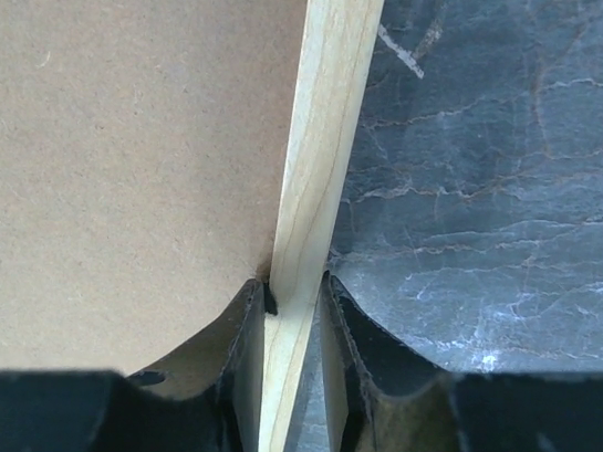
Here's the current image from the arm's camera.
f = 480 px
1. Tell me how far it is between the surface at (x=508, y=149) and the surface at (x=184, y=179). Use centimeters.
9 centimeters.
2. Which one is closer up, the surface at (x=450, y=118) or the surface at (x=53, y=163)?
The surface at (x=450, y=118).
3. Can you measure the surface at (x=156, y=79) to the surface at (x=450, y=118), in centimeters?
7 centimeters.
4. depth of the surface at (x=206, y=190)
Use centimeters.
14 centimeters.
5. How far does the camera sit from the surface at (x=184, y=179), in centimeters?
14 centimeters.
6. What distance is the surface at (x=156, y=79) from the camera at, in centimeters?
12 centimeters.
